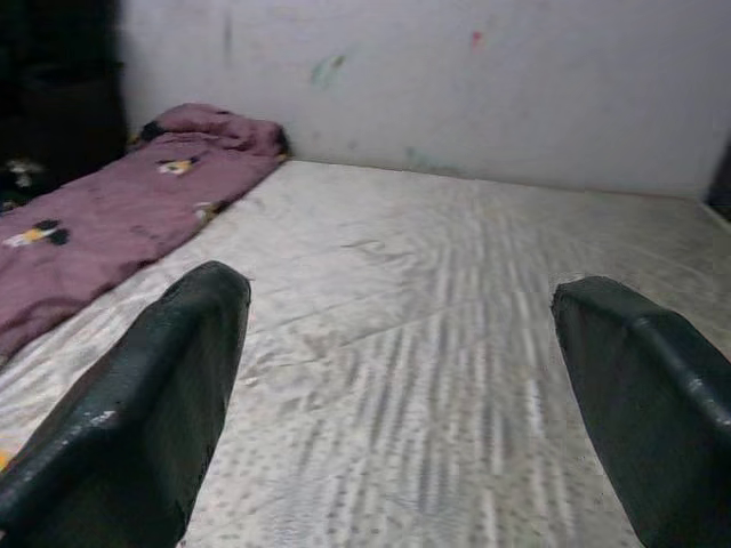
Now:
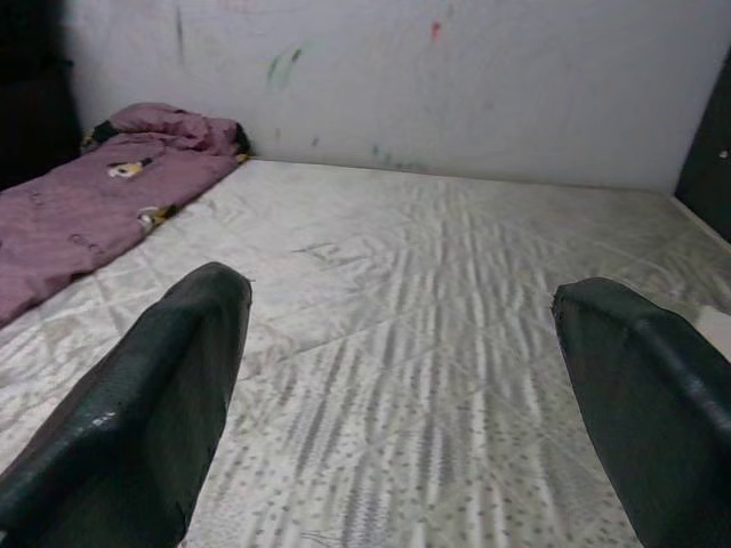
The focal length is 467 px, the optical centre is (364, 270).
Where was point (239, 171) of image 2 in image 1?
[280, 171]
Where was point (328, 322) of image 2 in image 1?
[383, 311]
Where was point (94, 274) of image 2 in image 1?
[158, 263]
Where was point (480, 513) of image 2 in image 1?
[542, 485]
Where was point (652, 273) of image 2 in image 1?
[688, 276]
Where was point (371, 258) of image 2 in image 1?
[417, 254]
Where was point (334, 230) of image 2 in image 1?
[378, 228]
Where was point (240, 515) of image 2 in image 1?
[323, 479]
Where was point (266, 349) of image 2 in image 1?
[328, 335]
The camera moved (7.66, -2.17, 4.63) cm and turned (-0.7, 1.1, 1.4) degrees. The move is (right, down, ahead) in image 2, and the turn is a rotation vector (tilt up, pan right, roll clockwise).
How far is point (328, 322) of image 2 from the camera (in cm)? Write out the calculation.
Match in image 1: (383, 311)
Lens distortion: small
Without the rotation = (383, 311) rotated by (0.7, -1.1, -1.4) degrees = (375, 305)
Disparity in x = 375 − 328 = 47 px
Pixels from centre = 375 − 364 = 11 px
Depth = (focal length × move right − pixels from centre × move ahead) ÷ disparity = (467 × 7.66 − 11 × 4.63) ÷ 47 = (3577.22 − 50.93) ÷ 47 = 3526.29 ÷ 47 = 75.0 cm
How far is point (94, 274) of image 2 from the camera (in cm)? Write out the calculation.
Match in image 1: (158, 263)
Lens distortion: small
Without the rotation = (158, 263) rotated by (0.7, -1.1, -1.4) degrees = (147, 262)
Disparity in x = 147 − 94 = 53 px
Pixels from centre = 147 − 364 = -217 px
Depth = (focal length × move right − pixels from centre × move ahead) ÷ disparity = (467 × 7.66 − (-217) × 4.63) ÷ 53 = (3577.22 − (-1004.71)) ÷ 53 = 4581.93 ÷ 53 = 86.5 cm
